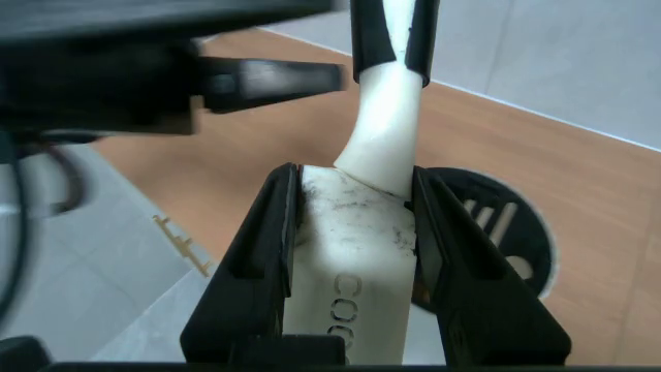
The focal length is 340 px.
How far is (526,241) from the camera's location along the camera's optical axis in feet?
0.89

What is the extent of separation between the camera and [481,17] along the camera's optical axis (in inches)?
25.13

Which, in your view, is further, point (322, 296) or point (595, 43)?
point (595, 43)

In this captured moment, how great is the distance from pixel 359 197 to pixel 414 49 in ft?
0.21

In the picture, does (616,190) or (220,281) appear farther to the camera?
(616,190)

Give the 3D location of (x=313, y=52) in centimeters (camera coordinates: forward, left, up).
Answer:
(95.4, 4.3, 38.0)

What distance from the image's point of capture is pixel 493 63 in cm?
68.2

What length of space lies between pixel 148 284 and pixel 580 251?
4.216 feet

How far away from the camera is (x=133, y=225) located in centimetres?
108.3

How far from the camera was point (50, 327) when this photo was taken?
3.316ft

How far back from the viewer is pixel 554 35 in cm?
58.5

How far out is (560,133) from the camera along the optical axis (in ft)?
2.13

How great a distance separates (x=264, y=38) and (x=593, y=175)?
95.4 cm

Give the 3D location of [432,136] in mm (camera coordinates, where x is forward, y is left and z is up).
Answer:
(671, -207, 98)

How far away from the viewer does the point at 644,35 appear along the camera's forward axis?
0.51 m

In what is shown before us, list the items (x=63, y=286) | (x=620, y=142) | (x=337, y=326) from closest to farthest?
(x=337, y=326) < (x=620, y=142) < (x=63, y=286)

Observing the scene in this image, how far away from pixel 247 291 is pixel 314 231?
4.7cm
